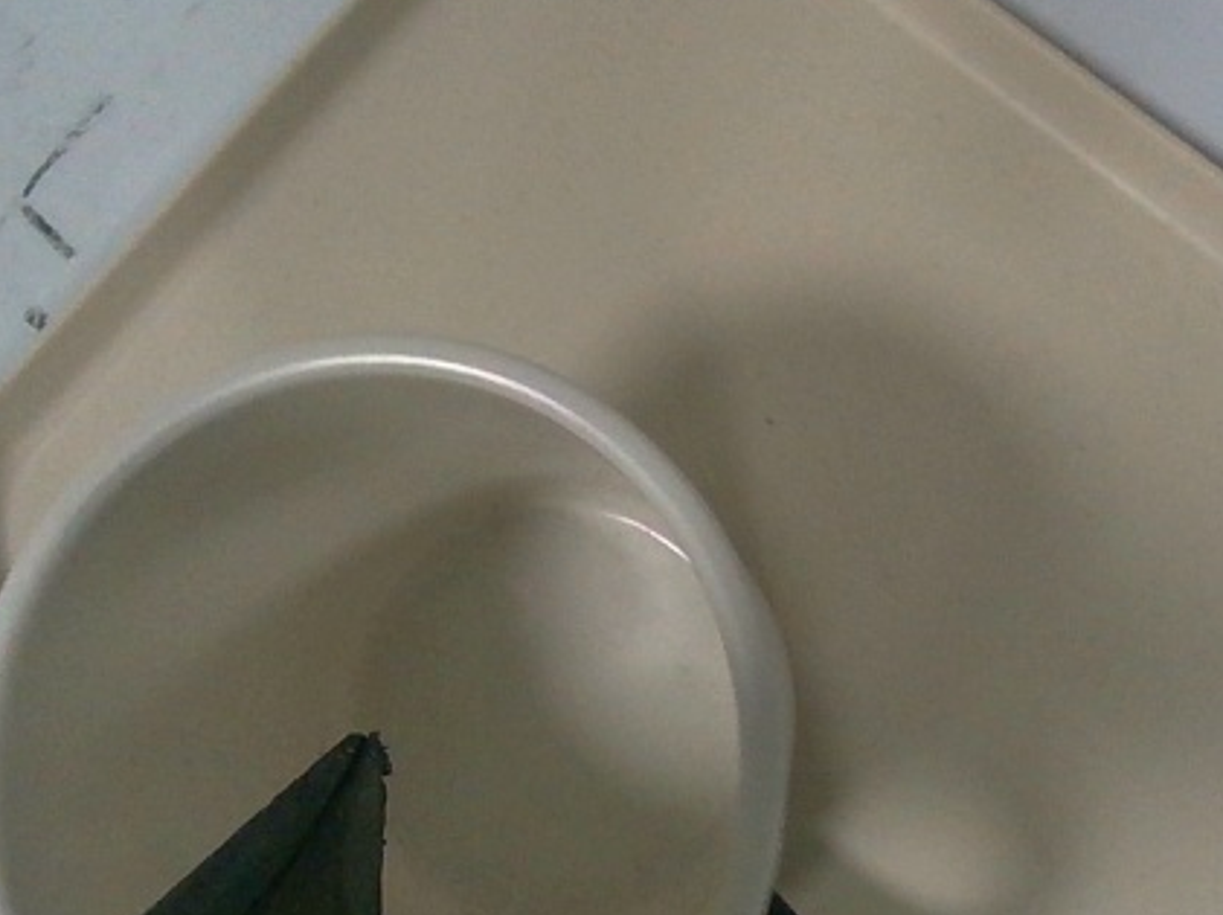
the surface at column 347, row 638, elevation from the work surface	21 millimetres
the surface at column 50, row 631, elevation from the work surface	83 millimetres
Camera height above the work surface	216 millimetres
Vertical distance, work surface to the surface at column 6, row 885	87 millimetres
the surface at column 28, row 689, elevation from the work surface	84 millimetres
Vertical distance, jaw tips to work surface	113 millimetres
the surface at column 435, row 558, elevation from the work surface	16 millimetres
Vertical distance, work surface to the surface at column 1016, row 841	0 millimetres
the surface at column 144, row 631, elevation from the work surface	70 millimetres
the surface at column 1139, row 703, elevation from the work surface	0 millimetres
